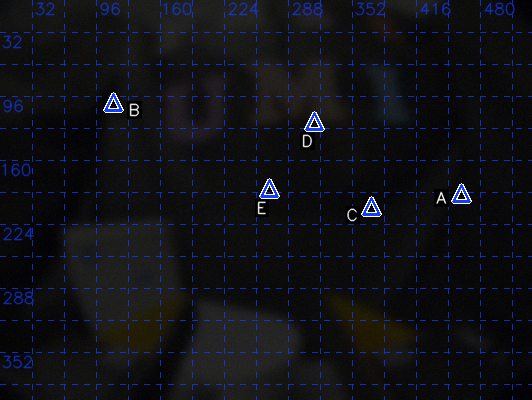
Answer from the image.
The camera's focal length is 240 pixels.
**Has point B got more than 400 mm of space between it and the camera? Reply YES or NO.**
YES.

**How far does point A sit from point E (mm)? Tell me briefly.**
My estimate is 787 mm.

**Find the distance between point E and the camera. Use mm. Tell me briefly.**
Estimated at 842 mm.

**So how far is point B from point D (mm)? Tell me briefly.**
The distance is about 927 mm.

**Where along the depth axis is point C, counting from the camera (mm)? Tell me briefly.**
Depth: 801 mm.

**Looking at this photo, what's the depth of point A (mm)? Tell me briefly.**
It's 722 mm away.

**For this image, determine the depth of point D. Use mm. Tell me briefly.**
Depth: 793 mm.

